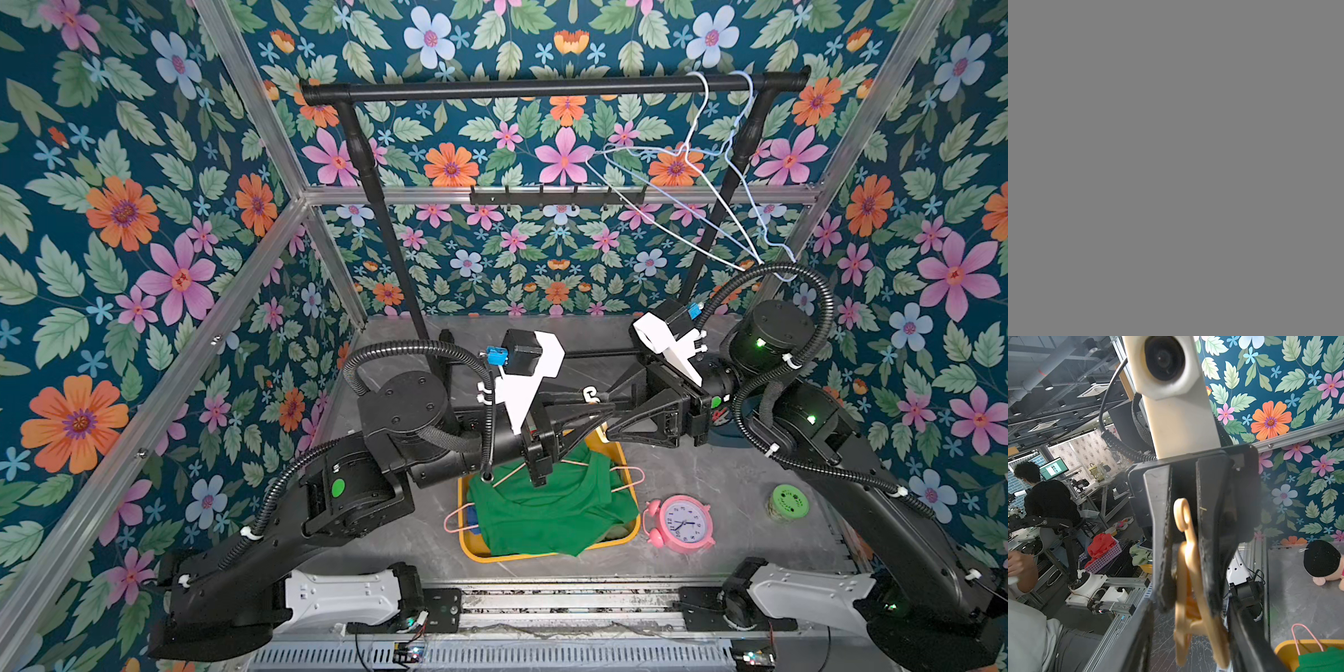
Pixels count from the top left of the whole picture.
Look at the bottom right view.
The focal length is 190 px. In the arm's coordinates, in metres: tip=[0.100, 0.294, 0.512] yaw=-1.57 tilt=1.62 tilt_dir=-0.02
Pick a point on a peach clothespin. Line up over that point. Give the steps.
Peach clothespin: at (1186, 563)
Going straight down, the gripper lands at: (1185, 606)
Offset right in the picture ≈ 0.009 m
Offset up in the picture ≈ 0.001 m
Picture right, in the arm's axes = (cos(yaw), sin(yaw)) = (cos(-1.57), sin(-1.57)) = (0.001, -1.000)
Picture up, in the arm's axes = (-sin(yaw), cos(yaw)) = (1.000, 0.001)
Move = offset right × picture right + offset up × picture up = 0.009 × (0.001, -1.000) + 0.001 × (1.000, 0.001) = (0.001, -0.009) m
Goal = tip + move = (0.100, 0.294) + (0.001, -0.009) = (0.101, 0.285) m
Length of the move = √(0.001² + (-0.009)²) = 0.009 m
Lined up before moving (within 0.02 m)? 0.009 < 0.02, so yes
